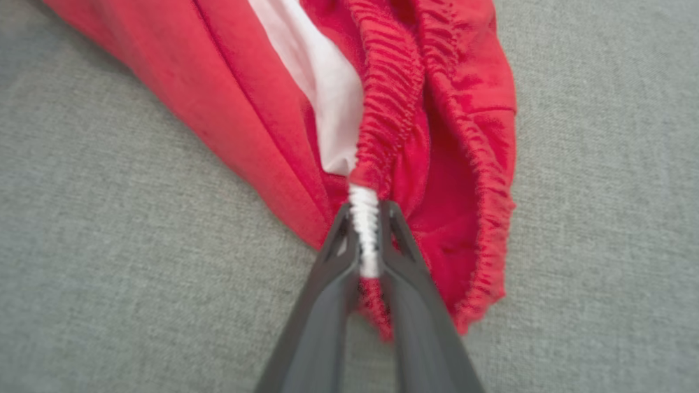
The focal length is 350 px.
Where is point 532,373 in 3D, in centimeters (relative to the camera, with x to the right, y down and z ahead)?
(4.6, 4.5, 8.7)

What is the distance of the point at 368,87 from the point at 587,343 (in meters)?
0.089

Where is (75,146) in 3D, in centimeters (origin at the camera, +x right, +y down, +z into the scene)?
(-9.1, -1.7, 11.3)

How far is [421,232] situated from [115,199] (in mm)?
93

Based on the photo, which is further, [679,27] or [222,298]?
[679,27]

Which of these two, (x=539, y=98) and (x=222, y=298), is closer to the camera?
(x=222, y=298)

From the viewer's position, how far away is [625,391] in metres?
0.084

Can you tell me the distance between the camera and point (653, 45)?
14.5 centimetres

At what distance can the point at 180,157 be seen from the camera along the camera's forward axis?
11.2cm

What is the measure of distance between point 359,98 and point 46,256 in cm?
10.3

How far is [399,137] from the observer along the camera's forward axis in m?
0.094

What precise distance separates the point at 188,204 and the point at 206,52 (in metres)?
0.045

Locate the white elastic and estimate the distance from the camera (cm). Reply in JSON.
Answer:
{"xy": [364, 212], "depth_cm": 8.6}

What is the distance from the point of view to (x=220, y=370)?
3.57 inches

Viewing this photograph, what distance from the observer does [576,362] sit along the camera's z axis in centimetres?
8.8

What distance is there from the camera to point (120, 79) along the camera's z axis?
4.88 inches

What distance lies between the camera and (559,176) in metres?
0.109

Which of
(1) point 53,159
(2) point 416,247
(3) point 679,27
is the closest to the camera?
(2) point 416,247
